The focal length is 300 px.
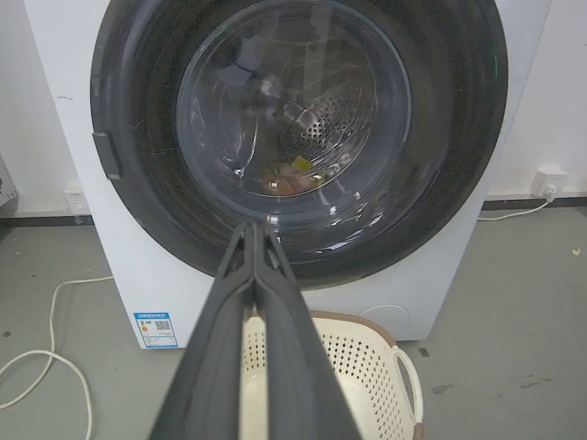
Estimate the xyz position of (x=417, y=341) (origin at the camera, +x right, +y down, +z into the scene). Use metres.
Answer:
(0.273, 0.271, 0.695)

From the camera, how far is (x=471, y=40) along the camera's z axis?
0.325 metres

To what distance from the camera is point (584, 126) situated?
3.398ft

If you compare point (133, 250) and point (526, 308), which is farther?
point (526, 308)

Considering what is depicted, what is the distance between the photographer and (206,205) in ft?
1.414

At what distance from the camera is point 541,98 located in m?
0.967

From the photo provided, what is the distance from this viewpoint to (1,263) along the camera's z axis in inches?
33.25

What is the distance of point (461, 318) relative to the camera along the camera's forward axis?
75.4cm

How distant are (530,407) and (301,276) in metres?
0.516

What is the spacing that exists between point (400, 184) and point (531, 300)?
0.642 meters

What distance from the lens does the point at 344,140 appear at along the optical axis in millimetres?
444

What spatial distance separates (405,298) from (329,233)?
23.7 cm

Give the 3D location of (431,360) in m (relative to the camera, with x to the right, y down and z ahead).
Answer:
(0.287, 0.295, 0.658)

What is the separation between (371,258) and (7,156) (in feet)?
3.861

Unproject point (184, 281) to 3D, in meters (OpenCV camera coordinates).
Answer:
(-0.193, 0.109, 0.509)

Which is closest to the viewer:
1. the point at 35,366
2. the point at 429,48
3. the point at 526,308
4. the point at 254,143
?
the point at 429,48

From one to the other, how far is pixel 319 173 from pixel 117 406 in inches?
22.46

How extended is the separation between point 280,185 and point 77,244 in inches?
34.27

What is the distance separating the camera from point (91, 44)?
310mm

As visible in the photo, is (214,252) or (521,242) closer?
(214,252)

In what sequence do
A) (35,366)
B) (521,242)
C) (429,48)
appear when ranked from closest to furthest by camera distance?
(429,48), (35,366), (521,242)

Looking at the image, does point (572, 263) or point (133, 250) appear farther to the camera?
point (572, 263)

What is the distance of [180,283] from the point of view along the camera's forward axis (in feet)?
1.676
